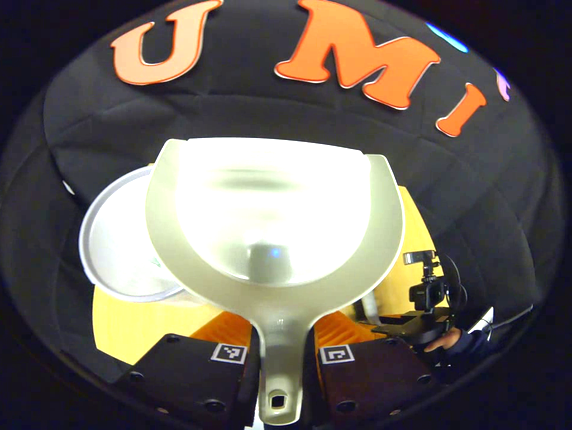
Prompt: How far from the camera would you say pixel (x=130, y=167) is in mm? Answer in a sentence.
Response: That's 297 millimeters.

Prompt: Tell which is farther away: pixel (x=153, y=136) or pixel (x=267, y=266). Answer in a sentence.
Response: The farther one is pixel (x=153, y=136).

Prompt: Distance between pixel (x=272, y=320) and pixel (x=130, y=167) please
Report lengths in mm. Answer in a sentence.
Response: It's about 427 millimeters.

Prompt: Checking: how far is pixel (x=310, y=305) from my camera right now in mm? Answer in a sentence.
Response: It's about 120 millimeters away.

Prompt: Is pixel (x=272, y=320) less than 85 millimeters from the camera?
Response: nope

